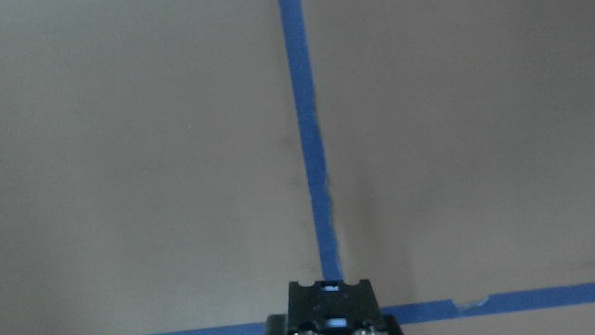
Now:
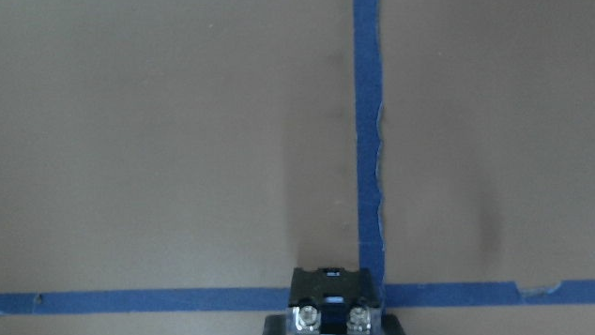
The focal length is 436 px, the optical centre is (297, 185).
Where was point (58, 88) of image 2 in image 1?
[80, 184]
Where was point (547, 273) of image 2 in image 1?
[476, 290]
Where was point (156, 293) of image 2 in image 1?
out of view
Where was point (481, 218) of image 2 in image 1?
[417, 251]
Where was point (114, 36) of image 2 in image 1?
[118, 141]
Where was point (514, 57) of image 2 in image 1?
[423, 126]
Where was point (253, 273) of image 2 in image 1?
[244, 312]
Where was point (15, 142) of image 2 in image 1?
[50, 228]
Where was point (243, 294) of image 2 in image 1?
[238, 330]
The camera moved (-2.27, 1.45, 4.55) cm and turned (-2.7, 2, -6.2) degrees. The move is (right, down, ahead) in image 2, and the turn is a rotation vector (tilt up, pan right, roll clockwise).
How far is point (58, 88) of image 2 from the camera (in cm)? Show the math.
Match in image 1: (80, 184)
Lens distortion: small
Without the rotation = (80, 184) rotated by (2.7, -2, 6.2) degrees = (63, 138)
Shift in y = 138 - 88 = 50 px
Pixels from centre = 138 - 185 = -47 px
Depth = (focal length * move down - pixels from centre * move ahead) / shift = (436 * 1.45 - (-47) * 4.55) / 50 = (632.2 - (-213.85)) / 50 = 846.05 / 50 = 16.9 cm
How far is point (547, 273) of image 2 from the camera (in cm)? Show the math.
Match in image 1: (476, 290)
Lens distortion: small
Without the rotation = (476, 290) rotated by (2.7, -2, 6.2) degrees = (446, 285)
Shift in x = 446 - 547 = -101 px
Pixels from centre = 446 - 297 = 149 px
Depth = (focal length * move right - pixels from centre * move ahead) / shift = (436 * (-2.27) - 149 * 4.55) / (-101) = (-989.72 - 677.95) / (-101) = -1667.67 / (-101) = 16.5 cm
